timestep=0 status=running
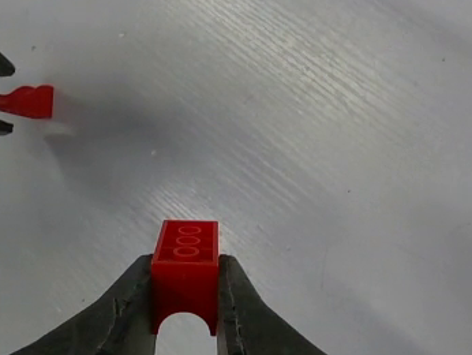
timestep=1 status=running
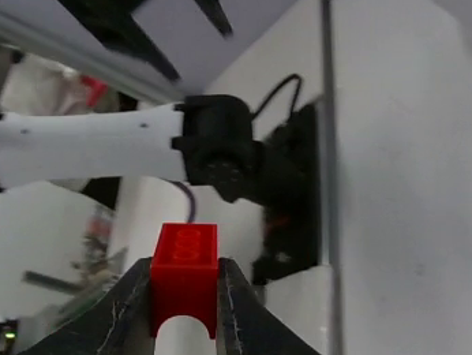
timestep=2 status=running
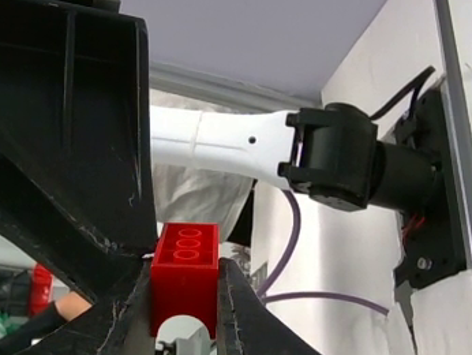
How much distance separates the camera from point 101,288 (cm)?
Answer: 15.6 cm.
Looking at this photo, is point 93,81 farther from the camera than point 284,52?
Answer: No.
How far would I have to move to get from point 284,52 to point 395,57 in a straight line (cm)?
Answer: I'd say 19.6 cm.
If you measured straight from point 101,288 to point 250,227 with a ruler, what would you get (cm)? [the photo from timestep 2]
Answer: Straight line: 120.8 cm.
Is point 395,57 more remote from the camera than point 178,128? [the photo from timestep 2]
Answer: Yes.
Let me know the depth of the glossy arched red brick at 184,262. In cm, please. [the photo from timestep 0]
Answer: About 12.5 cm.
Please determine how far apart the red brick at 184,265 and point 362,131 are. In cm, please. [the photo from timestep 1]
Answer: I get 44.6 cm.
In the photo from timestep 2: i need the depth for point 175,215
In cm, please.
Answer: The camera is 134.2 cm from point 175,215.
